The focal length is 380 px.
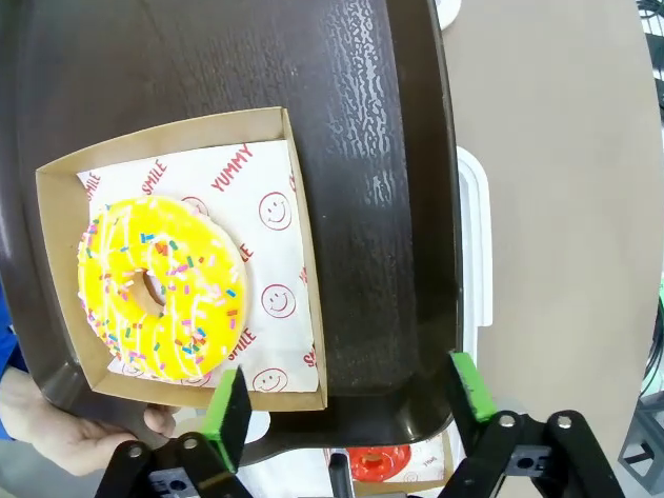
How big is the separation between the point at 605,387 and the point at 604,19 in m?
0.45

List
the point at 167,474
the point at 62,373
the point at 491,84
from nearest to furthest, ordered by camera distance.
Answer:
the point at 167,474
the point at 62,373
the point at 491,84

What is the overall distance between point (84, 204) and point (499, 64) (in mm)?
374

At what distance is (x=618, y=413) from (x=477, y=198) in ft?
1.27

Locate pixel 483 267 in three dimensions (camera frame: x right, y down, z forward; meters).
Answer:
(0.143, 0.018, 0.341)

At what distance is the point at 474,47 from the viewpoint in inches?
12.77

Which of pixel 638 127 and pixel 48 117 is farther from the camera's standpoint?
pixel 638 127

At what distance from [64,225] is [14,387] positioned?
0.16m

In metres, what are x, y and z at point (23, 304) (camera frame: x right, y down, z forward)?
(-0.220, 0.039, 0.206)

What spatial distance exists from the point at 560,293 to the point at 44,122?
19.39 inches

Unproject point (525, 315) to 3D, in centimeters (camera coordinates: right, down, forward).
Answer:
(21.1, 7.2, 37.5)

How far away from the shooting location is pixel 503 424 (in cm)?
8.9

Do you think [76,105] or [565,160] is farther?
[565,160]

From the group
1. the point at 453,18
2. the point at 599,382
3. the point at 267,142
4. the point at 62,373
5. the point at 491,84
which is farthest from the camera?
the point at 599,382

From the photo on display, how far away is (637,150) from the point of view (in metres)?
0.32

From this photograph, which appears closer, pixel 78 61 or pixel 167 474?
pixel 167 474

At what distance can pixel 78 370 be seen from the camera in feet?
0.74

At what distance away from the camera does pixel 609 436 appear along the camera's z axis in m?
0.40

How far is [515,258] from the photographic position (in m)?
0.36

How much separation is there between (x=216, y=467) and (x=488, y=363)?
380mm

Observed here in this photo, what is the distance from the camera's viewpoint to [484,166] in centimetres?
34.9

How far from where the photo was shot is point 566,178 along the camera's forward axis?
0.34 meters

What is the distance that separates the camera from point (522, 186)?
0.35 m
